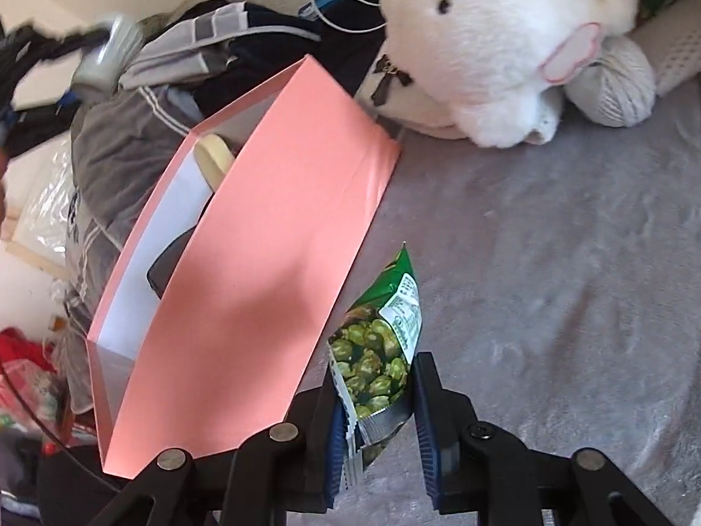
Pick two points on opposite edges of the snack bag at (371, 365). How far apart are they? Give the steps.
Real span ~ 2.2 cm
Edges: (329, 361), (409, 370)
Apparent span = sqrt((409 - 329)**2 + (370 - 361)**2) = 81 px
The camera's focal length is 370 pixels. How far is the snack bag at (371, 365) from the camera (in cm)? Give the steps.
Distance from the camera = focal length * real span / apparent span = 370 * 2.2 / 81 = 10.0 cm
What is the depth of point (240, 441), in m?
0.231
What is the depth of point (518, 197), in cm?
23.0
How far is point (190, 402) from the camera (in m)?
0.205
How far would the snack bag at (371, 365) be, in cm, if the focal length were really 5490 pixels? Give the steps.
Distance from the camera = focal length * real span / apparent span = 5490 * 2.2 / 81 = 149.1 cm
